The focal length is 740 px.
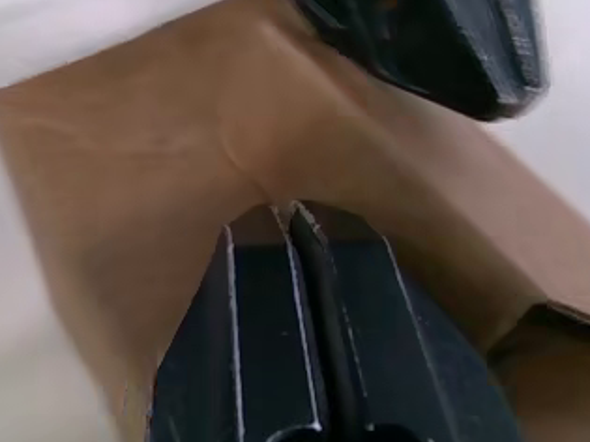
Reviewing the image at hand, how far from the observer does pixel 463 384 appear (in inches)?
2.65

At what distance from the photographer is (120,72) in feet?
0.40

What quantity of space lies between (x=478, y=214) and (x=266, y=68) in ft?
0.13

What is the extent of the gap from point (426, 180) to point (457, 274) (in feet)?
0.05

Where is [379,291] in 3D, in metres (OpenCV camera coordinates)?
(0.008, 0.007, 0.077)

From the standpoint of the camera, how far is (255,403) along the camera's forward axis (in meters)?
0.06

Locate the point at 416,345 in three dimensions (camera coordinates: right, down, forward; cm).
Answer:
(1.1, 1.1, 7.0)

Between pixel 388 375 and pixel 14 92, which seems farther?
pixel 14 92

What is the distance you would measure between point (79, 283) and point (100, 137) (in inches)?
0.99

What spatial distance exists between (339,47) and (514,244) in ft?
0.12

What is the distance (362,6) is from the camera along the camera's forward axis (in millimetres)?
99

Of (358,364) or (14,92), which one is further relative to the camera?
(14,92)

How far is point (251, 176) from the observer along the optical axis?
11.4 cm

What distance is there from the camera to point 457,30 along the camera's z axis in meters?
0.09

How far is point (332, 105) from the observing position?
0.362ft

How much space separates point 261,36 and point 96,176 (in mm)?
35

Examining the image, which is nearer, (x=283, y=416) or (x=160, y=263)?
(x=283, y=416)

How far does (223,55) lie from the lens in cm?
12.1

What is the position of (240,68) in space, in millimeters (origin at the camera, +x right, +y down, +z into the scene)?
(-9, -25, 119)

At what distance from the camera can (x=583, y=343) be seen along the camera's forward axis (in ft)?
0.31
